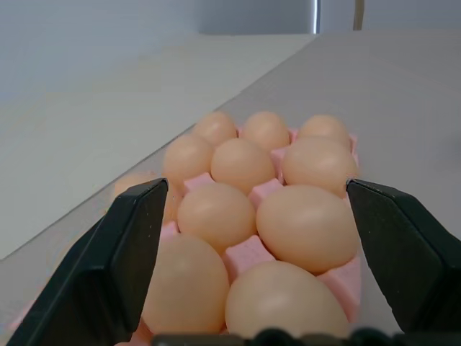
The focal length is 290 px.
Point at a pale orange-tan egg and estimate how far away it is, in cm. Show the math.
Pixel: (318, 161)
Edges: (284, 155), (357, 174)
Apparent size = √((357 − 284)² + (174 − 155)²) = 75 px
True size ≈ 4.2 cm
Distance from the camera = focal length × true size / apparent size = 290 × 4.2 / 75 = 16.2 cm
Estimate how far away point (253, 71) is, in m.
0.485
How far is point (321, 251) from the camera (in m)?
0.119
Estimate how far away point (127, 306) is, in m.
0.066
